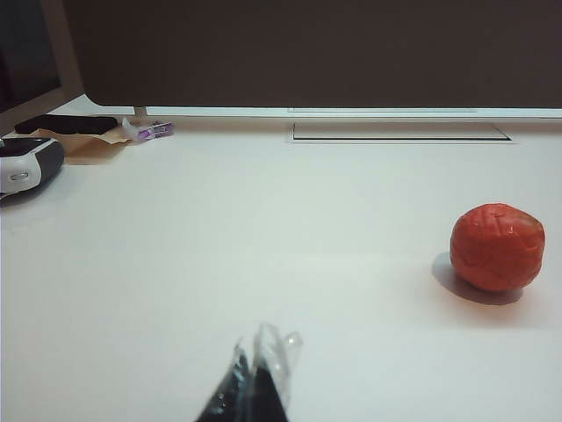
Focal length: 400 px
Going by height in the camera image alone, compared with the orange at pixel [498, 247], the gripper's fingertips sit lower.
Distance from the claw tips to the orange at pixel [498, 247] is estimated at 281 millimetres.
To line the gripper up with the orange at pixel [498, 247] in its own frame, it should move 172 millimetres to the right and 98 millimetres down.
